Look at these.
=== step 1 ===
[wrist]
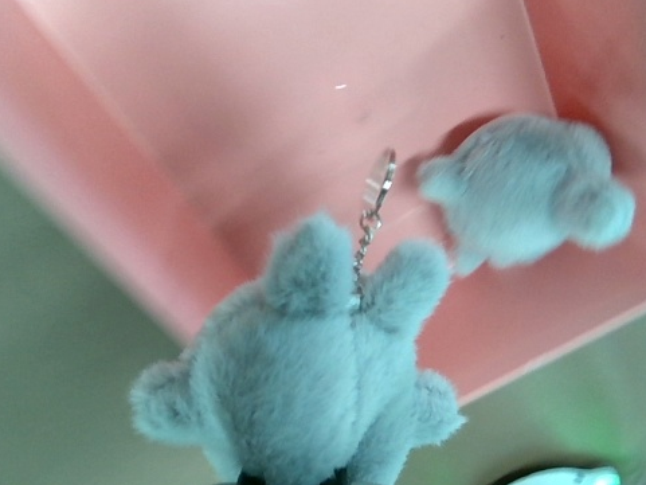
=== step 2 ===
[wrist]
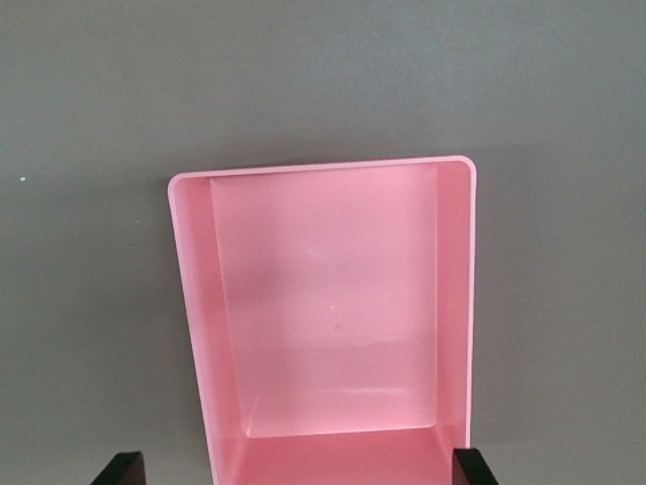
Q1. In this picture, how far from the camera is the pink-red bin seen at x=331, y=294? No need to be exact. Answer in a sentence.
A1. From the lens, the pink-red bin seen at x=331, y=294 is about 534 mm away.

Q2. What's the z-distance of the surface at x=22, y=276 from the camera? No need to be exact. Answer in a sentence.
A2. Measured from the camera, the surface at x=22, y=276 is 531 mm away.

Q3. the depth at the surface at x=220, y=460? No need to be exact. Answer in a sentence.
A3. Along the camera's viewing axis, the surface at x=220, y=460 is 493 mm out.

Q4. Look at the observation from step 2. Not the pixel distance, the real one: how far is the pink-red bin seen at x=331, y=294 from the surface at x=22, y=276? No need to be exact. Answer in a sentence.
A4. The distance separating the pink-red bin seen at x=331, y=294 and the surface at x=22, y=276 is roughly 315 mm.

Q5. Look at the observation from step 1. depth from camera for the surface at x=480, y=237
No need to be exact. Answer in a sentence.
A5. As far as I can tell, the surface at x=480, y=237 is 288 mm from the camera.

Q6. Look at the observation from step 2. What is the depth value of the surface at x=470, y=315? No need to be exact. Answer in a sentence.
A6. The estimated depth of the surface at x=470, y=315 from the camera is 437 mm.

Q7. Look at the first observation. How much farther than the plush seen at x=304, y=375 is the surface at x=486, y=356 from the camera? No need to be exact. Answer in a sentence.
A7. The additional distance from the camera to the surface at x=486, y=356, beyond the plush seen at x=304, y=375, is 181 mm.

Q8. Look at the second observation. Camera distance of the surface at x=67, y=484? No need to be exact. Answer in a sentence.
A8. Along the camera's viewing axis, the surface at x=67, y=484 is 593 mm out.

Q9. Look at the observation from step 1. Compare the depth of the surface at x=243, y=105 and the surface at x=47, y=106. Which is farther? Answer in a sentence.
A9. Comparing the surface at x=243, y=105 with the surface at x=47, y=106, the object at greater depth is the surface at x=243, y=105.

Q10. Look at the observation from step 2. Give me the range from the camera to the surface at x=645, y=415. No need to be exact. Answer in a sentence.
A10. The camera is separated from the surface at x=645, y=415 by 567 mm.

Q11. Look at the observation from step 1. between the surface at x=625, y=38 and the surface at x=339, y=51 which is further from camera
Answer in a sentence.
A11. For the surface at x=625, y=38 versus the surface at x=339, y=51, the deeper object is the surface at x=339, y=51.

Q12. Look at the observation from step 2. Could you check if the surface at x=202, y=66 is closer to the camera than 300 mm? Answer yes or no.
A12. no

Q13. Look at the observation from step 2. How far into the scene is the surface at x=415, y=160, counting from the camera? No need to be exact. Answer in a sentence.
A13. From the lens, the surface at x=415, y=160 is about 404 mm away.

